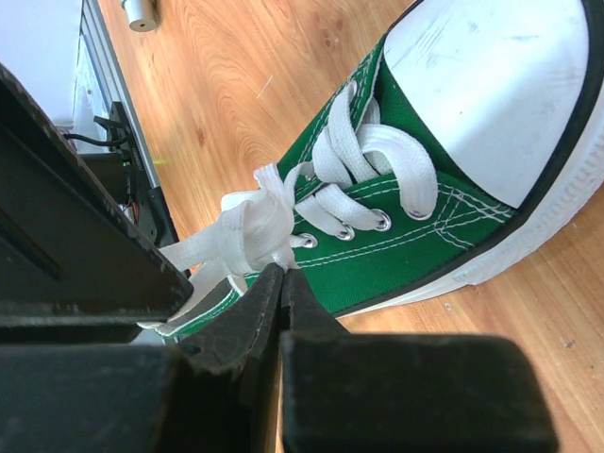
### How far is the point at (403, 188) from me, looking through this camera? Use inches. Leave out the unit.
4.9

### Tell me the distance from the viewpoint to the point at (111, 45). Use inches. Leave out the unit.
20.6

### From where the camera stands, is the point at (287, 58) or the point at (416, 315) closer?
point at (416, 315)

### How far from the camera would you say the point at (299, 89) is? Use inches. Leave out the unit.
9.2

